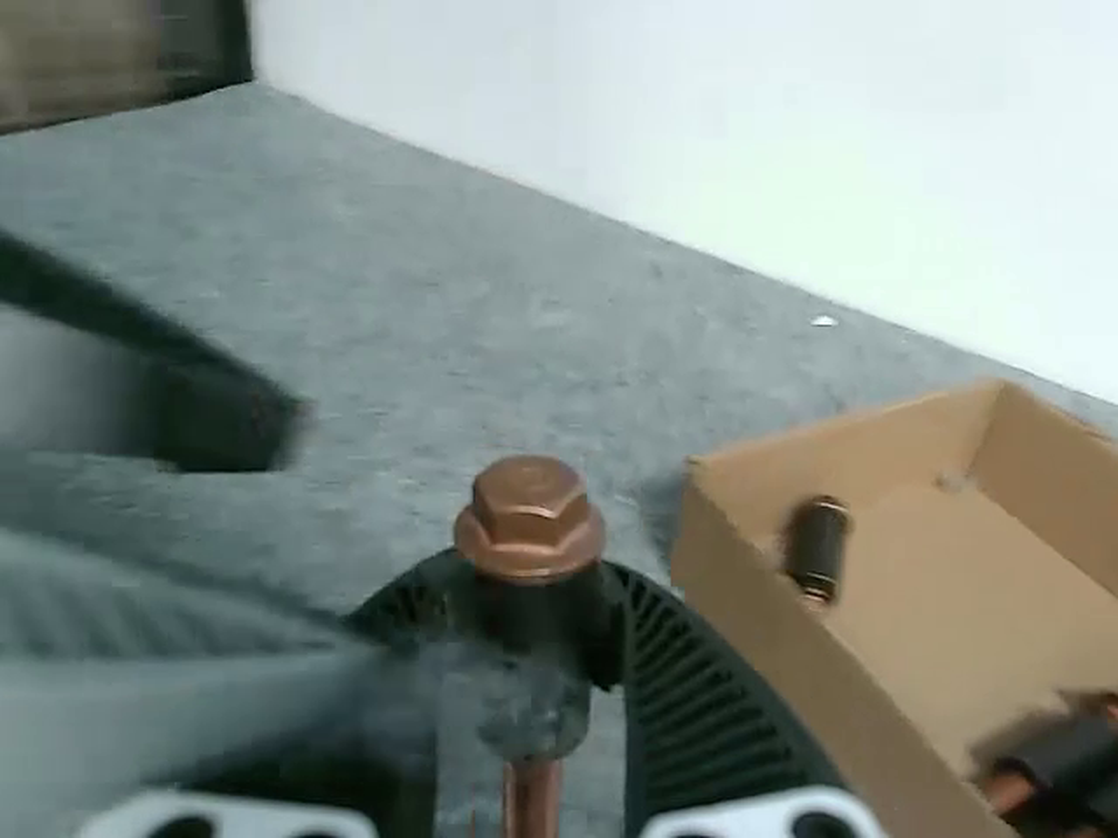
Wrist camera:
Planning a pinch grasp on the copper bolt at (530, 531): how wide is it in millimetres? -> I'd put it at 19 millimetres.
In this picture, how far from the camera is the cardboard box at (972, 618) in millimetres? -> About 273 millimetres.
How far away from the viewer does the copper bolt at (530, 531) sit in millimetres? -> Close to 96 millimetres.
